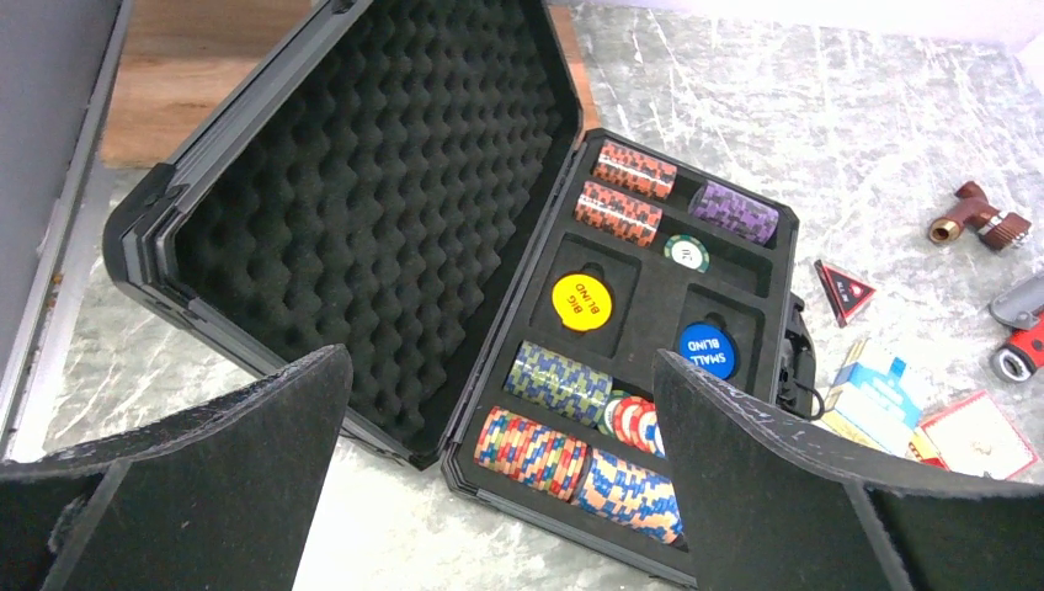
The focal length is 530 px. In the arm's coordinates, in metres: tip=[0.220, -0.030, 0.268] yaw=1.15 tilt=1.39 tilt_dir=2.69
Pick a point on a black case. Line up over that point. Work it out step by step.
Black case: pixel (353, 221)
Spot straight below the gripper: (449, 483)
Error right in the picture ≈ -0.067 m
Error up in the picture ≈ 0.118 m
Picture right, in the arm's axes = (cos(yaw), sin(yaw)) = (cos(1.15), sin(1.15)) = (0.408, 0.913)
Picture up, in the arm's axes = (-sin(yaw), cos(yaw)) = (-0.913, 0.408)
Move = error right · picture right + error up · picture up = -0.067 · (0.408, 0.913) + 0.118 · (-0.913, 0.408) = (-0.135, -0.013) m
Target = tip + move = (0.220, -0.030) + (-0.135, -0.013) = (0.085, -0.043) m
Length of the move = √((-0.135)² + (-0.013)²) = 0.136 m
Lined up before the move (within 0.02 m)? 0.136 ≥ 0.02, so no
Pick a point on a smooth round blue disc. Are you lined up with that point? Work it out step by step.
Smooth round blue disc: pixel (704, 344)
Spot straight below the gripper: (449, 483)
Error right in the picture ≈ 0.194 m
Error up in the picture ≈ 0.114 m
Picture right, in the arm's axes = (cos(yaw), sin(yaw)) = (cos(1.15), sin(1.15)) = (0.408, 0.913)
Picture up, in the arm's axes = (-sin(yaw), cos(yaw)) = (-0.913, 0.408)
Move = error right · picture right + error up · picture up = 0.194 · (0.408, 0.913) + 0.114 · (-0.913, 0.408) = (-0.025, 0.224) m
Target = tip + move = (0.220, -0.030) + (-0.025, 0.224) = (0.195, 0.194) m
Length of the move = √((-0.025)² + 0.224²) = 0.225 m
Lined up (within 0.02 m)? 0.225 ≥ 0.02, so no
